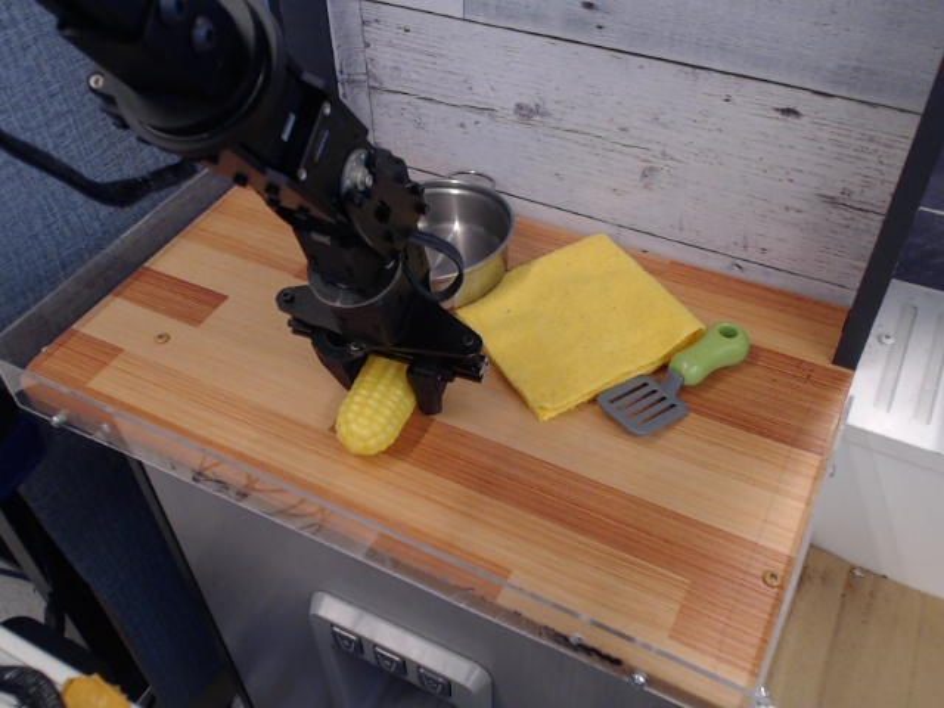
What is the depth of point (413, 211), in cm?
35.9
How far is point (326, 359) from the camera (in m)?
0.44
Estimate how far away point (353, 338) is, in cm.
41.0
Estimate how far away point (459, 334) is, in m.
0.41
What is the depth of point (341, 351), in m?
0.43
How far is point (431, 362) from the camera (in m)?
0.42
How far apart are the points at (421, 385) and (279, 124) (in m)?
0.18
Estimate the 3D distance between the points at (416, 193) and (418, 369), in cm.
9.2
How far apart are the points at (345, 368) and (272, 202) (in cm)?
16.1
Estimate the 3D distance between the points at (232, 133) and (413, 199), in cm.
12.3
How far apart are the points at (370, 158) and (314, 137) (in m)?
0.04
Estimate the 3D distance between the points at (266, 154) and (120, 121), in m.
0.04
